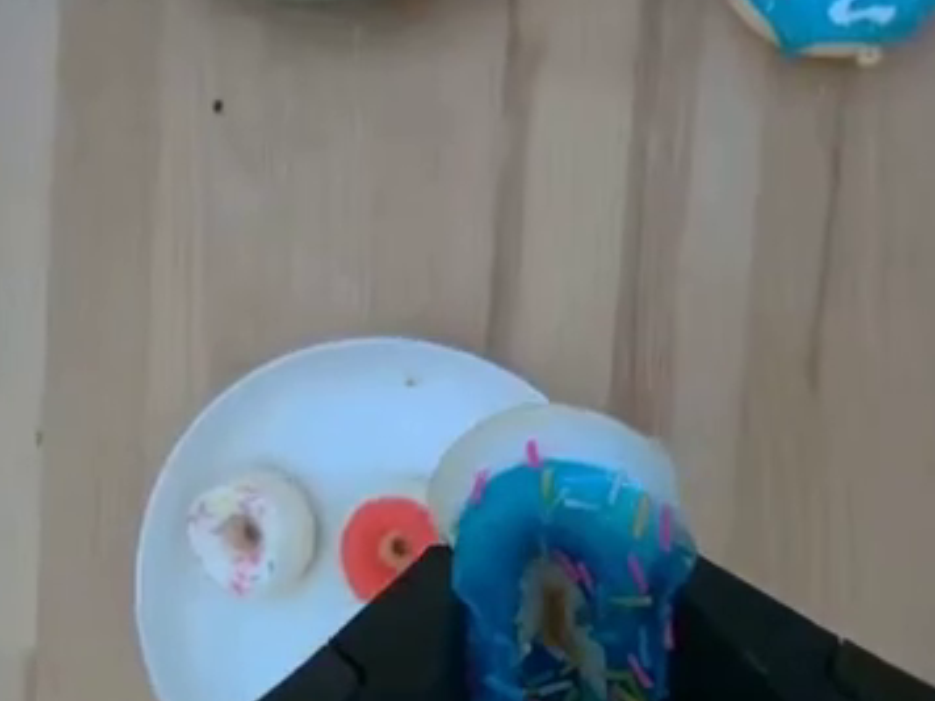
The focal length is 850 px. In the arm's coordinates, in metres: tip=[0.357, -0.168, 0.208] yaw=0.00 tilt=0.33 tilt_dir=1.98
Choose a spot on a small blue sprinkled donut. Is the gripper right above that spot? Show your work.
Small blue sprinkled donut: at (560, 641)
Going straight down, the gripper lands at: (544, 561)
Error right in the image: about 0.002 m
Error up in the image: about -0.004 m
Image right, in the arm's axes = (cos(yaw), sin(yaw)) = (cos(0.00), sin(0.00)) = (1.000, 0.000)
Image up, in the arm's axes = (-sin(yaw), cos(yaw)) = (0.000, 1.000)
Move = error right * image right + error up * image up = 0.002 * (1.000, 0.000) + (-0.004) * (0.000, 1.000) = (0.002, -0.004) m
Goal = tip + move = (0.357, -0.168) + (0.002, -0.004) = (0.359, -0.172) m
Distance to move = sqrt(0.002^2 + (-0.004)^2) = 0.004 m
Lined up (within 0.02 m)? 0.004 < 0.02, so yes
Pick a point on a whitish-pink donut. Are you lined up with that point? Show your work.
Whitish-pink donut: at (250, 534)
Going straight down, the gripper lands at: (544, 561)
Error right in the image: about -0.122 m
Error up in the image: about -0.037 m, after correcting for the viewing angle (in raw pixels, the point is above the landing spot)
Image right, in the arm's axes = (cos(yaw), sin(yaw)) = (cos(0.00), sin(0.00)) = (1.000, 0.000)
Image up, in the arm's axes = (-sin(yaw), cos(yaw)) = (0.000, 1.000)
Move = error right * image right + error up * image up = -0.122 * (1.000, 0.000) + (-0.037) * (0.000, 1.000) = (-0.122, -0.037) m
Goal = tip + move = (0.357, -0.168) + (-0.122, -0.037) = (0.235, -0.205) m
Distance to move = sqrt((-0.122)^2 + (-0.037)^2) = 0.127 m
Lined up (within 0.02 m)? 0.127 >= 0.02, so no
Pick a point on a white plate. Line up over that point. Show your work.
White plate: at (250, 431)
Going straight down, the gripper lands at: (544, 561)
Error right in the image: about -0.122 m
Error up in the image: about 0.002 m
Image right, in the arm's axes = (cos(yaw), sin(yaw)) = (cos(0.00), sin(0.00)) = (1.000, 0.000)
Image up, in the arm's axes = (-sin(yaw), cos(yaw)) = (0.000, 1.000)
Move = error right * image right + error up * image up = -0.122 * (1.000, 0.000) + 0.002 * (0.000, 1.000) = (-0.122, 0.002) m
Goal = tip + move = (0.357, -0.168) + (-0.122, 0.002) = (0.235, -0.166) m
Distance to move = sqrt((-0.122)^2 + 0.002^2) = 0.122 m
Lined up before the move (within 0.02 m)? 0.122 >= 0.02, so no
